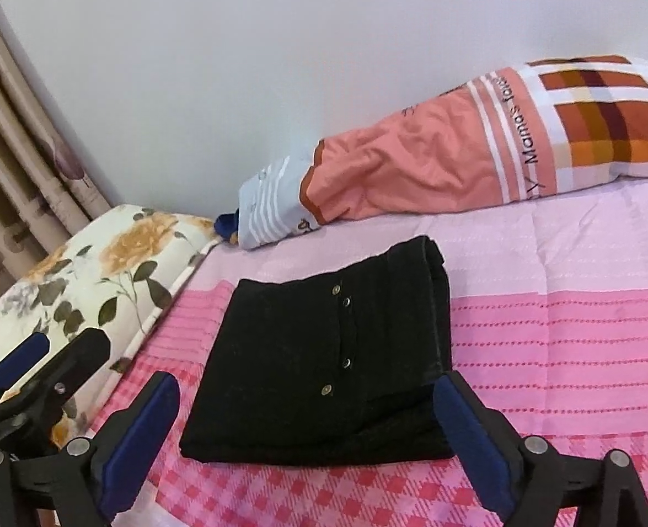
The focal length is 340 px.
[request] What depth does the camera see point x=68, y=148 at? Reply in plain English.
[reply] As far as I can tell, point x=68, y=148 is 75.4 centimeters from the camera.
[request] What depth does the camera see point x=401, y=97 at? Reply in plain English.
[reply] As far as I can tell, point x=401, y=97 is 49.3 centimeters from the camera.
[request] What depth does the camera see point x=213, y=230 at? Reply in plain English.
[reply] As far as I can tell, point x=213, y=230 is 62.7 centimeters from the camera.
